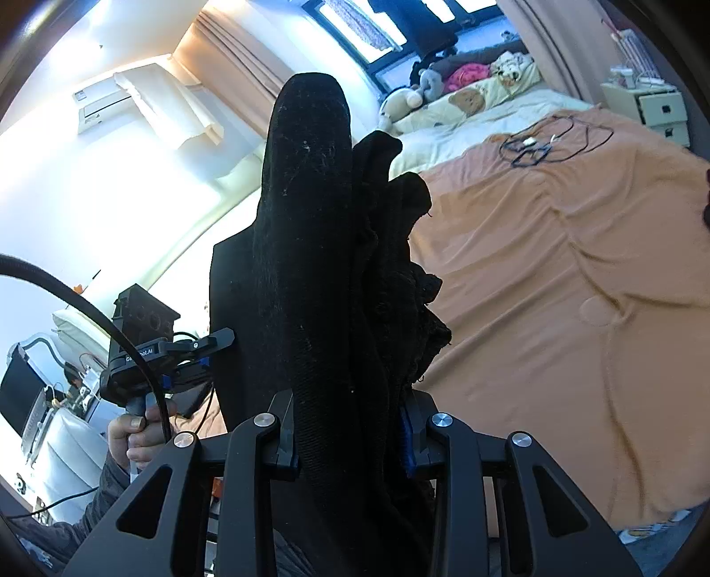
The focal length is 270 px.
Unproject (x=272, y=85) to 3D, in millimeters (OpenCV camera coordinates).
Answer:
(-448, -1201, 1163)

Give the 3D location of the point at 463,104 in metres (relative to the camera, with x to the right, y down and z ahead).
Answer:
(0.537, -0.944, 1.016)

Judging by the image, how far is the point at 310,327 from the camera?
0.07 metres

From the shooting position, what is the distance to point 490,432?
0.19 metres

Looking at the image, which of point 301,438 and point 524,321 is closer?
point 301,438

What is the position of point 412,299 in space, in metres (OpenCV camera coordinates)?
(0.021, 0.000, 0.096)

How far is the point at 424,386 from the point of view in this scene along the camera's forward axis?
27.1 cm

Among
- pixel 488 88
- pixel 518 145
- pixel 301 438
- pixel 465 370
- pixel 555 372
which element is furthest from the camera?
pixel 488 88

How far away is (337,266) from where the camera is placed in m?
0.07

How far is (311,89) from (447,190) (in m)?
0.57

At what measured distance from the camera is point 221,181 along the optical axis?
4.717ft

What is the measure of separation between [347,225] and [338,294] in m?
0.02

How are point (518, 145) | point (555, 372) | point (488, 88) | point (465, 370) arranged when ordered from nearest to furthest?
point (555, 372) → point (465, 370) → point (518, 145) → point (488, 88)

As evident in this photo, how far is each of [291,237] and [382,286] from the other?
0.03 metres

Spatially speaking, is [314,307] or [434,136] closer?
[314,307]

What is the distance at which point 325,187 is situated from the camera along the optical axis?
7.5 cm

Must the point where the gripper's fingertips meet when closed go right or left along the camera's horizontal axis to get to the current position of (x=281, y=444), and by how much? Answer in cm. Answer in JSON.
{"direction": "left", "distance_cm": 2.2}

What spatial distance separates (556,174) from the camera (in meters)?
0.35

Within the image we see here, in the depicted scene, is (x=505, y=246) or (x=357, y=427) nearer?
(x=357, y=427)

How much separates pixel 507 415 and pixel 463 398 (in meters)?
0.05

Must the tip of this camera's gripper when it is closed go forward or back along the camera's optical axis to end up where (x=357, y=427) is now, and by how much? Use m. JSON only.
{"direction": "back", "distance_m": 0.055}

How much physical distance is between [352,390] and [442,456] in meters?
0.03

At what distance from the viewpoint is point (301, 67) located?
3.939ft

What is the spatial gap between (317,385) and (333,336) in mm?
14

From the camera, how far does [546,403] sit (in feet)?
0.57

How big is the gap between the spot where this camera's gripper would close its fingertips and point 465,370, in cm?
17.1

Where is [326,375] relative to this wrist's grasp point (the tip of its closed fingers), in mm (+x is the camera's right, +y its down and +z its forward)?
(-8, -16, -57)
